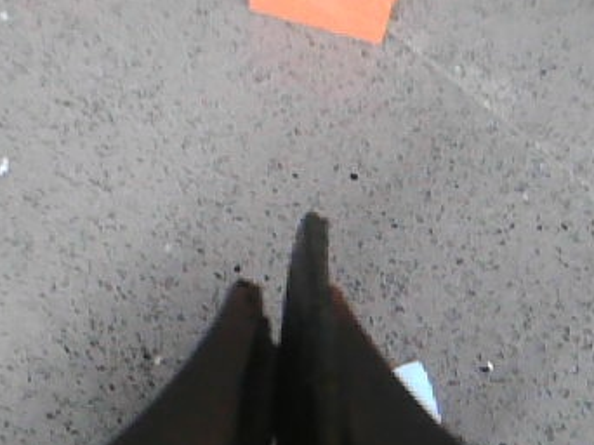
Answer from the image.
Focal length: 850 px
**I want the one farther from the camera, the spot at (226, 431) or the spot at (108, 318). Reply in plain English.**
My answer is the spot at (108, 318).

**How far into the scene is the spot at (172, 365), counting from the camera? Reply in plain English.**
I'd say 0.308 m.

**The spot at (68, 268) — depth? Reply in plain English.**
The camera is 0.319 m from the spot at (68, 268).

